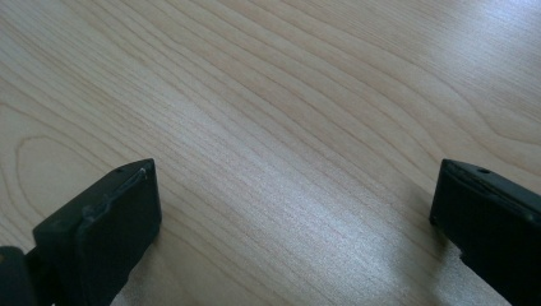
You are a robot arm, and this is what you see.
The range from the camera to the spot at [370, 292] is 8.7 cm.
The range from the camera to the spot at [356, 148] is 10.9 cm.
The range from the camera to the spot at [245, 31] is 13.9 cm.
The range from the camera to the spot at [526, 40] is 13.5 cm.
